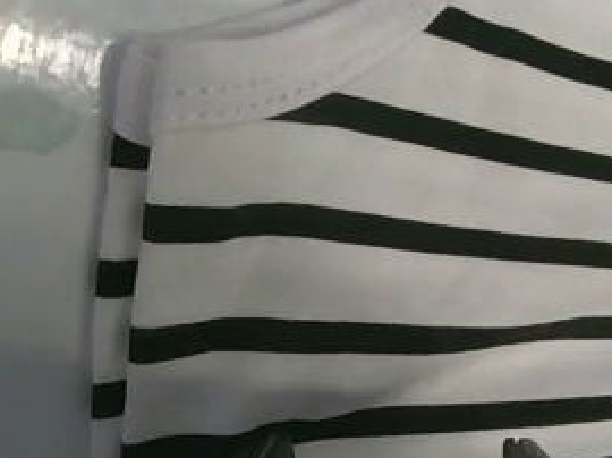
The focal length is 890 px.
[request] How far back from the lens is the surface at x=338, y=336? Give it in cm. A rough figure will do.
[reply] It's 16 centimetres away.
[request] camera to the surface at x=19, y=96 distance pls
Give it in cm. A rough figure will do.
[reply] 12 centimetres or so.
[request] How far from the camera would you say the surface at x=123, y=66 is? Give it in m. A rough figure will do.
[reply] Estimated at 0.13 metres.
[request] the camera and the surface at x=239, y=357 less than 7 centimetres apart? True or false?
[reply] false
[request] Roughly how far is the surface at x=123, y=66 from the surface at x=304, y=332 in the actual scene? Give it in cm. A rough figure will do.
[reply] Somewhere around 5 centimetres.
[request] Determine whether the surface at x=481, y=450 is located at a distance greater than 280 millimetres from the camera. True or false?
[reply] false
